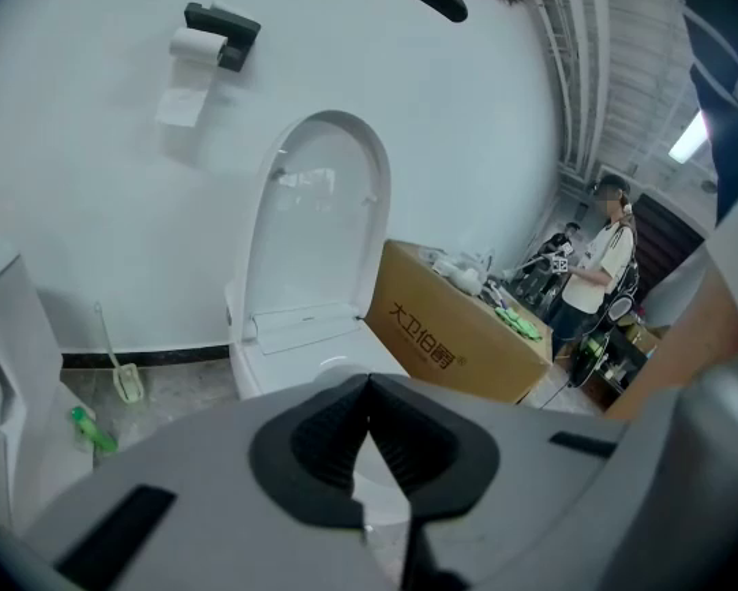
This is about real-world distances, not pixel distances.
Operator: What's the distance between point <475, 265> and point <291, 228>? Use a full sentence.
Robot: Point <291, 228> lies at a distance from point <475, 265> of about 81.7 centimetres.
Operator: What's the distance between point <475, 195> and the lid at <317, 221>? Use a full sentence.
Robot: The lid at <317, 221> lies at a distance from point <475, 195> of about 116.9 centimetres.
Operator: What's the distance between point <217, 355> and point <486, 143>? Use a full sentence.
Robot: Point <486, 143> lies at a distance from point <217, 355> of about 172.5 centimetres.
